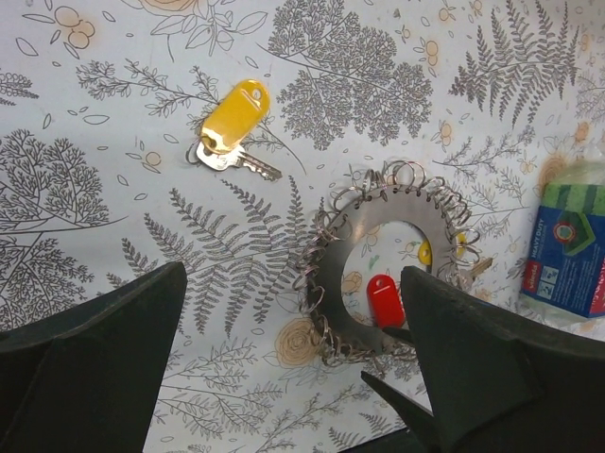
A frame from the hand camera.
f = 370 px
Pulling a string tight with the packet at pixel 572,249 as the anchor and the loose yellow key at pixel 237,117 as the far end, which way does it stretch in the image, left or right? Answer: Left.
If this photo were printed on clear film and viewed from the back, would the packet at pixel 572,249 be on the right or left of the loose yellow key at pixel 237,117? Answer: Left.
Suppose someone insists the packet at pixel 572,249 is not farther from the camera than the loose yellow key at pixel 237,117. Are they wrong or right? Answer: Wrong.
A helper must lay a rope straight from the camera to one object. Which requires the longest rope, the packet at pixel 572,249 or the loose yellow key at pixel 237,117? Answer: The packet.
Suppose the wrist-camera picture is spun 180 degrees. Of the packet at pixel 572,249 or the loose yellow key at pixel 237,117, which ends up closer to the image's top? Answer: The packet.
